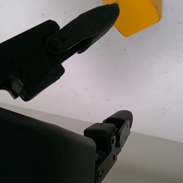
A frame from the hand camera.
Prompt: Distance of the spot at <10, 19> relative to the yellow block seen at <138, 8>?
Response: 22 cm.

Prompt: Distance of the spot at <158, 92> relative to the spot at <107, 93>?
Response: 12 cm.

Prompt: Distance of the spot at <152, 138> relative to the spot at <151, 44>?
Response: 48 cm.

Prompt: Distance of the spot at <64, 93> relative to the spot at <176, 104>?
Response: 28 cm.

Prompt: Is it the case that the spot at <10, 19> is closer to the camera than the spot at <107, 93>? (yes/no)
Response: Yes.

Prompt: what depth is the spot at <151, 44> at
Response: 30 cm.

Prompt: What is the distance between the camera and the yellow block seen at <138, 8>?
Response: 19 cm.

